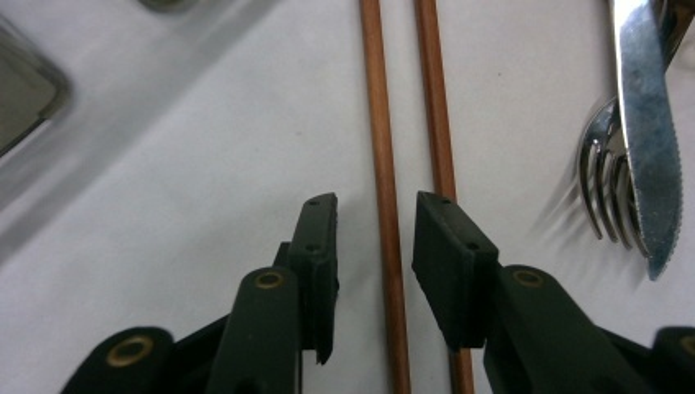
What's the camera depth reading for the surface at (154, 191)? Answer in a sentence.
From the look of it, the surface at (154, 191) is 11.4 cm from the camera.
Please report the distance between the lens and the surface at (343, 163). Answer in a sentence.
The range from the camera to the surface at (343, 163) is 12.1 cm.
Estimate how far from the lens the surface at (536, 151) is. Answer in a sentence.
From where the picture was taken, the surface at (536, 151) is about 12.8 cm away.
Estimate how far from the lens the surface at (631, 87) is. Answer in a sentence.
The camera is separated from the surface at (631, 87) by 12.6 cm.
Please tell me the depth of the surface at (192, 107) as seen from the camera. Answer in a sentence.
The surface at (192, 107) lies at roughly 12.0 cm from the camera.
What's the range from the camera to the surface at (382, 286)? Answer in a sentence.
The picture puts the surface at (382, 286) at a depth of 11.6 cm.
How far does the surface at (599, 192) lie from the point of view of this shot? Answer in a sentence.
The surface at (599, 192) is at a depth of 12.5 cm.
how far is the surface at (382, 286) from the surface at (599, 192) in real life
Answer in a sentence.
distance from the surface at (599, 192) to the surface at (382, 286) is roughly 8.4 cm
